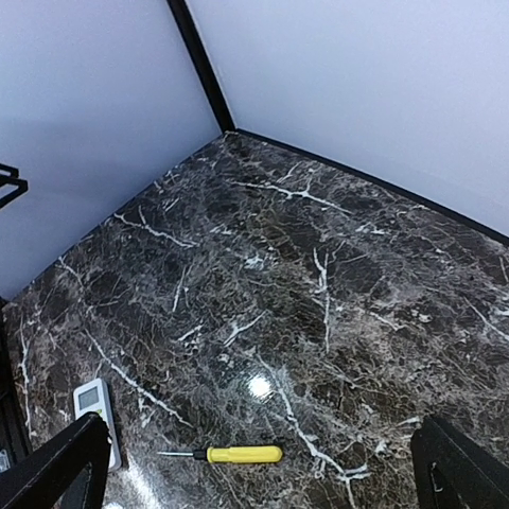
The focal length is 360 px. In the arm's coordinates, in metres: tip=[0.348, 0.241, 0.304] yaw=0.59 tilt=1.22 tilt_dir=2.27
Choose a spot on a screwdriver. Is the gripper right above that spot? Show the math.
Screwdriver: pixel (263, 453)
Going straight down, the gripper lands at: (341, 502)
Offset right in the picture: about -0.078 m
Offset up in the picture: about 0.058 m
Picture right, in the arm's axes = (cos(yaw), sin(yaw)) = (cos(0.59), sin(0.59)) = (0.831, 0.556)
Picture up, in the arm's axes = (-sin(yaw), cos(yaw)) = (-0.556, 0.831)
Move = offset right * picture right + offset up * picture up = -0.078 * (0.831, 0.556) + 0.058 * (-0.556, 0.831) = (-0.097, 0.005) m
Target = tip + move = (0.348, 0.241) + (-0.097, 0.005) = (0.251, 0.246) m
Distance to move = sqrt((-0.097)^2 + 0.005^2) = 0.097 m
Lined up (within 0.02 m)? 0.097 >= 0.02, so no
